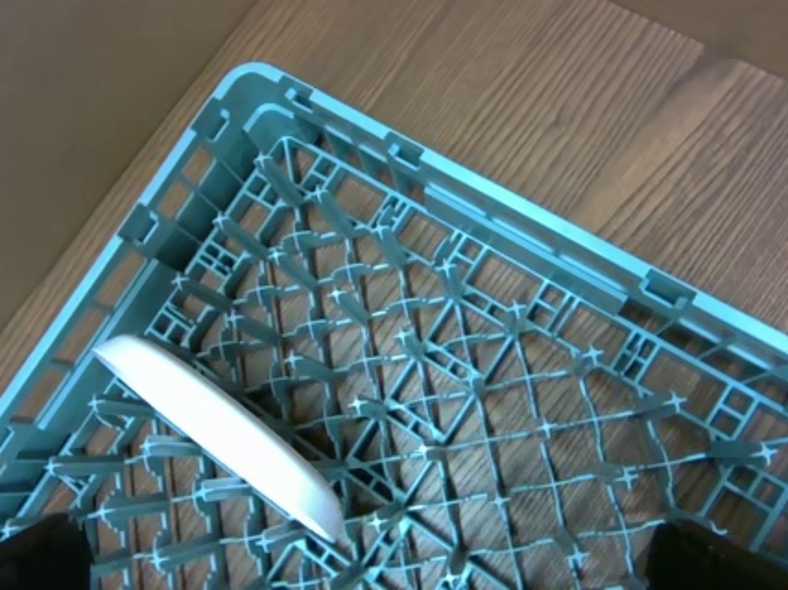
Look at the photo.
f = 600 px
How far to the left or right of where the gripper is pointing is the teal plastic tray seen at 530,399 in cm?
About 11.7 cm to the right, I think.
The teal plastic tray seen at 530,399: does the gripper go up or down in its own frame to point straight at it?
Shift down.
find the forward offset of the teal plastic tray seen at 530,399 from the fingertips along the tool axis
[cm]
About 30.8 cm.
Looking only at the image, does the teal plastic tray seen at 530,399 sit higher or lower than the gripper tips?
In the image, the teal plastic tray seen at 530,399 appears higher than the gripper tips.
